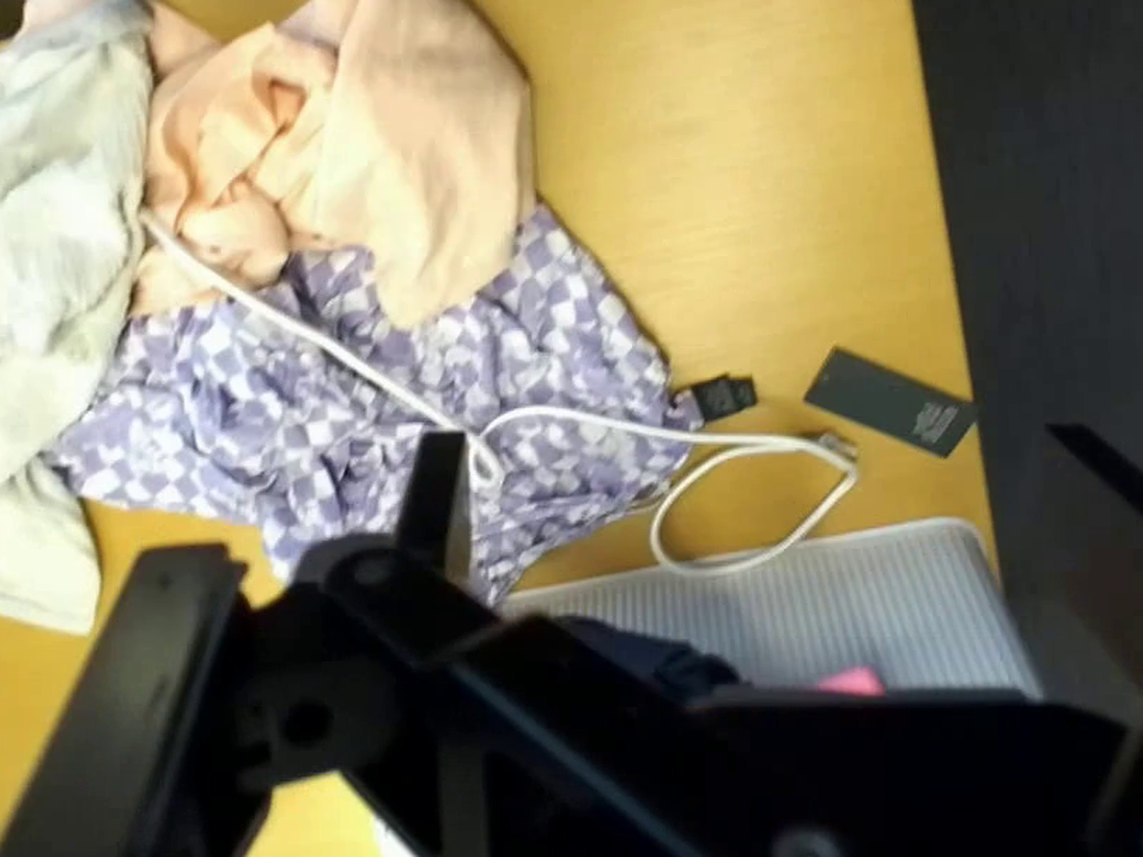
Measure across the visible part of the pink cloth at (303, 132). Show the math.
Actual size ≈ 19.2 cm
Endpoints: (147, 132), (531, 132)
Apparent size = 531 − 147 = 384 px
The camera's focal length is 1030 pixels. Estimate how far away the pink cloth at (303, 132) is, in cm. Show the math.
Distance from the camera = focal length × actual size / apparent size = 1030 × 19.2 / 384 = 51.5 cm
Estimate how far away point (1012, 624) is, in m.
0.568
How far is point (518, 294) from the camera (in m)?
0.575
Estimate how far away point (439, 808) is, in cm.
10.0
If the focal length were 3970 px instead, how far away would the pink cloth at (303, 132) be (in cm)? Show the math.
Distance from the camera = focal length × actual size / apparent size = 3970 × 19.2 / 384 = 198.5 cm
